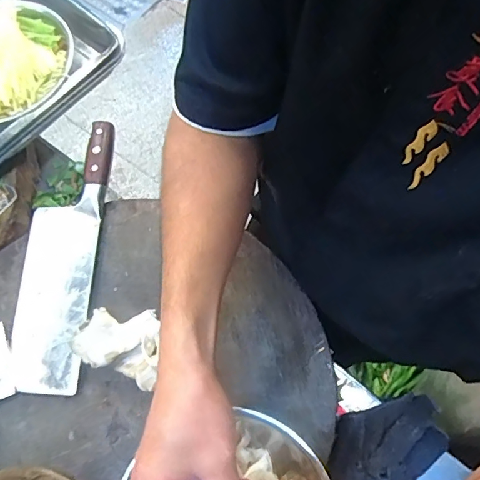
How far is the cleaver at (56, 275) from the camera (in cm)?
50.2
